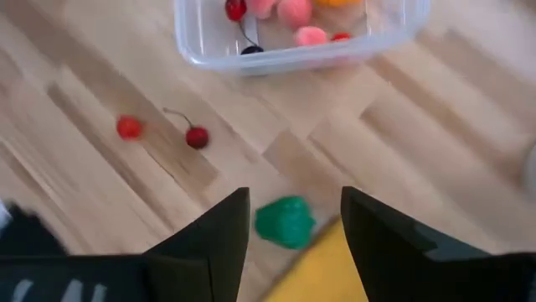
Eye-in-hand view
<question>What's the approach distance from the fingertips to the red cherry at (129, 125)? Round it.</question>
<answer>~0.18 metres</answer>
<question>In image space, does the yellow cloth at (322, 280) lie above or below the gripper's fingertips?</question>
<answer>below</answer>
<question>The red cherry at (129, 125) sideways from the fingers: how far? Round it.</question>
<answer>0.16 metres left</answer>
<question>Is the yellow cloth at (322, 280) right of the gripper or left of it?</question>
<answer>right</answer>
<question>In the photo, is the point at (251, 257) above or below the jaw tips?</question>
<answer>below</answer>
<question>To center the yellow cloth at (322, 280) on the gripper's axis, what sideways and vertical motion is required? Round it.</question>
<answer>0.04 metres right; 0.15 metres down</answer>
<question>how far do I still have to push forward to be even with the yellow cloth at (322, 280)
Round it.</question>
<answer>~0.10 metres</answer>
